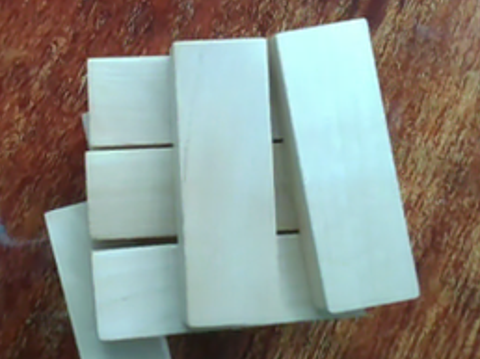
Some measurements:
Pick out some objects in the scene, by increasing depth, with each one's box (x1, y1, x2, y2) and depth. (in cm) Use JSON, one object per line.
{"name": "light wooden block", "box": [171, 39, 279, 327], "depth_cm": 22.1}
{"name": "light wooden block", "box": [272, 20, 419, 312], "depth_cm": 22.1}
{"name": "light wooden block", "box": [93, 234, 361, 340], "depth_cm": 23.2}
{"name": "light wooden block", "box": [86, 143, 298, 242], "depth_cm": 23.3}
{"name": "light wooden block", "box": [87, 56, 175, 149], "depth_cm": 23.4}

